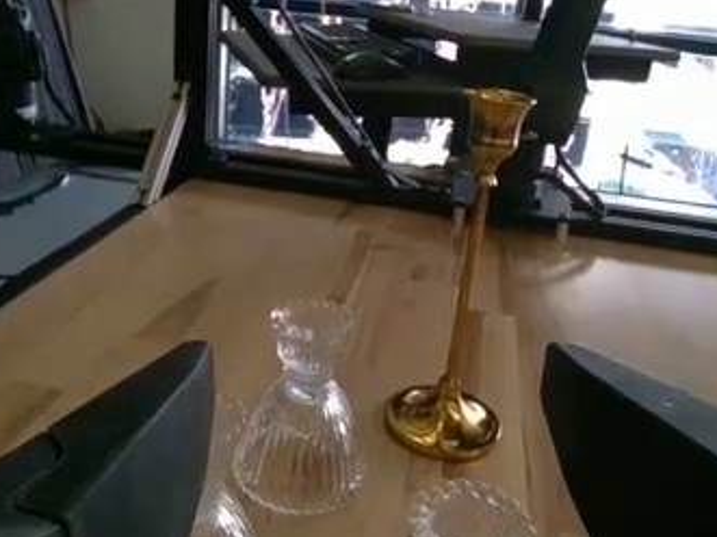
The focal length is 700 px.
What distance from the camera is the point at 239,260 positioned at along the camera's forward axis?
59.3 centimetres

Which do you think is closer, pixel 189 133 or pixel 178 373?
pixel 178 373

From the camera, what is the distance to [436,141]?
122.5 centimetres

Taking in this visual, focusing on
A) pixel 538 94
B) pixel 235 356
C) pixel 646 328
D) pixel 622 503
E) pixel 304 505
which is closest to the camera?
pixel 622 503

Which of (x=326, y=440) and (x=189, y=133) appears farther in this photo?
(x=189, y=133)

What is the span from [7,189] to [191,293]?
2.750 meters

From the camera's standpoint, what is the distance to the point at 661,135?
3.280 meters

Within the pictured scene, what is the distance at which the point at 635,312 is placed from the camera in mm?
582

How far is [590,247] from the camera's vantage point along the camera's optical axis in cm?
71.3

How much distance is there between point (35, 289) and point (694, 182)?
11.050 ft

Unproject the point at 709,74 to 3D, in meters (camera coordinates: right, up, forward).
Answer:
(1.573, 0.873, 3.188)

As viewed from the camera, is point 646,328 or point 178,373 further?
point 646,328

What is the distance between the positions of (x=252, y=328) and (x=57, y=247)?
20.6 cm

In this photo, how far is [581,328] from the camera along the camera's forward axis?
0.546 m

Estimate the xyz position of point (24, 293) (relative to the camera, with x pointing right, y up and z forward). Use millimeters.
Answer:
(-243, -18, 498)

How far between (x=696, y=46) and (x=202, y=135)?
325.1cm

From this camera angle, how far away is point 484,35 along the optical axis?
1.214 m

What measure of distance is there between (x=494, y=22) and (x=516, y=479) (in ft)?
4.089

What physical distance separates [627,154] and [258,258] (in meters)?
3.081

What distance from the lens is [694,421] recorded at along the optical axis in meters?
0.079

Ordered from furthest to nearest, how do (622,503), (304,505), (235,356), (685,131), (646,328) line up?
(685,131), (646,328), (235,356), (304,505), (622,503)

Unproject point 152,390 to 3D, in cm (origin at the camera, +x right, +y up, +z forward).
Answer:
(-2.5, -1.5, 8.5)

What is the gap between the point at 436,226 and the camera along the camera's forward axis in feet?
2.383
